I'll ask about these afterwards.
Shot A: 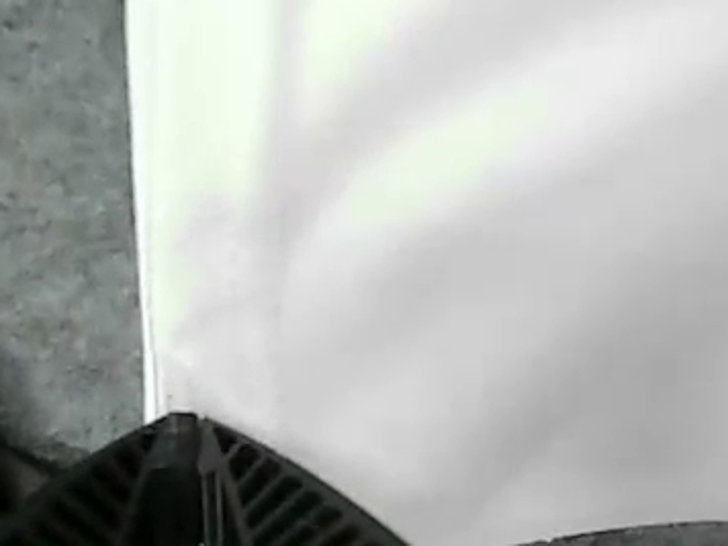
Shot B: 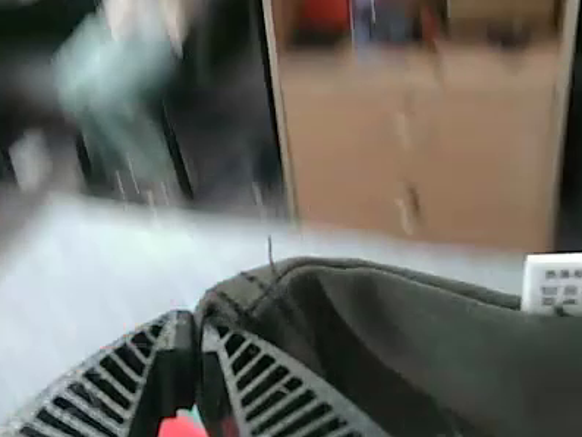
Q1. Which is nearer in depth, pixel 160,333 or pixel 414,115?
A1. Pixel 160,333.

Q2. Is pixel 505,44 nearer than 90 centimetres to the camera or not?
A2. No.

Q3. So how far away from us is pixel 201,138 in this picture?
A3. Around 220.1 centimetres.

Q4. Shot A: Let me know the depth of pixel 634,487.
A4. Around 15.2 centimetres.

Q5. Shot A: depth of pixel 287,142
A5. Around 12.7 centimetres.

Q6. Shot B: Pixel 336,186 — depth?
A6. Around 146.1 centimetres.

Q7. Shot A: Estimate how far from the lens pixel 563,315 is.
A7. Around 14.0 centimetres.

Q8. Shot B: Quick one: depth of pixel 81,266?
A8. Around 67.8 centimetres.

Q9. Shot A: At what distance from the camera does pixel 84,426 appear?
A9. Around 13.9 centimetres.

